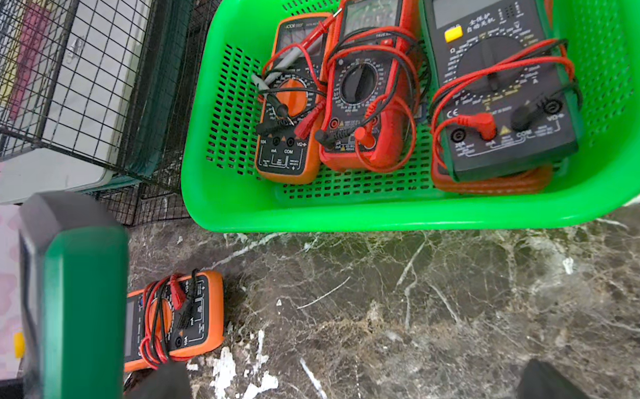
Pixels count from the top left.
Prompt: I'd like the distance from the camera to the basket at [398, 217]. I need it in millimetres.
Response: Depth: 221mm.

Prompt: Depth reading at point [588, 23] in millimetres?
Response: The depth is 234mm.

Prompt: Report the depth value at point [27, 39]. I need it in millimetres.
Response: About 459mm.

Prompt: between point [266, 295] and point [464, 30] which is further from camera
Response: Point [266, 295] is the more distant one.

Prompt: What's the z-distance of point [163, 245] from the camera in millimetres?
Response: About 511mm.

Prompt: Work out how far point [279, 61] is from the camera's viewpoint. I need it in millimetres.
Response: Roughly 384mm.

